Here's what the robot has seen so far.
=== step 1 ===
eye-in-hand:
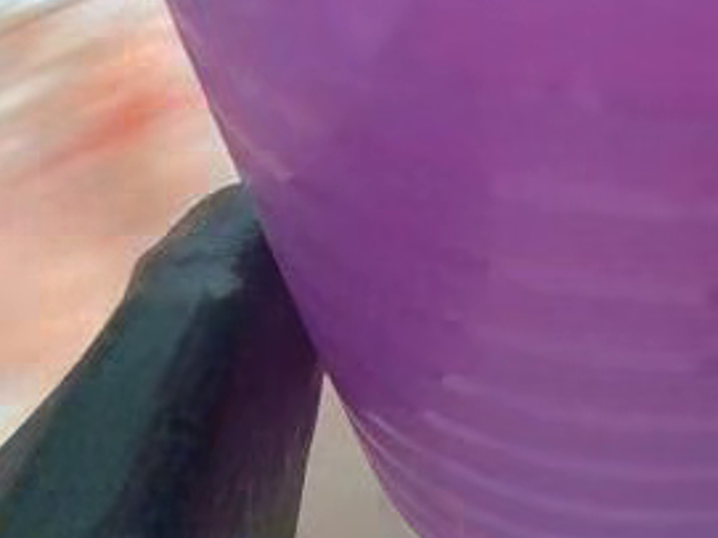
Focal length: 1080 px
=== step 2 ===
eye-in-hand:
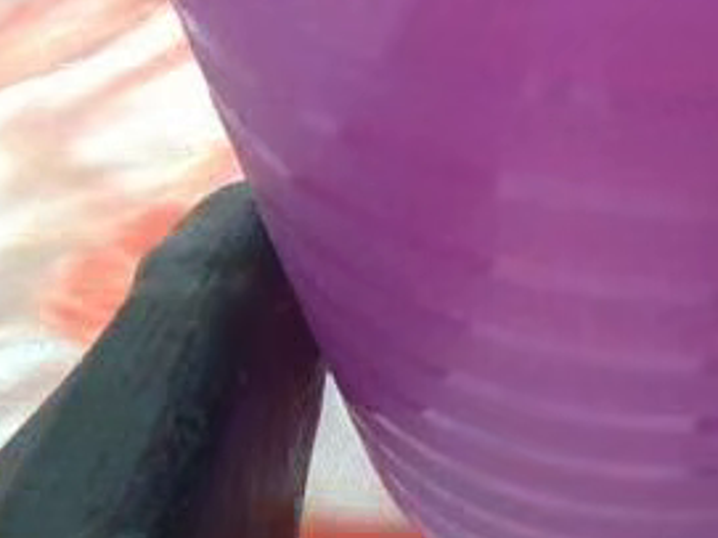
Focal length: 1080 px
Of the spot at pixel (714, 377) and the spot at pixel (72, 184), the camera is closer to the spot at pixel (714, 377).
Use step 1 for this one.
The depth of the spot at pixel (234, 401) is 7.1 cm.
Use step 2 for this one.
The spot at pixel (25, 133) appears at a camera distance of 25.4 cm.
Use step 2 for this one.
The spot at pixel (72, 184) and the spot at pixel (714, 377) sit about 19.0 cm from each other.
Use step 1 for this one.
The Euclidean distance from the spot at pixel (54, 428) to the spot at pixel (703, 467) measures 4.0 cm.
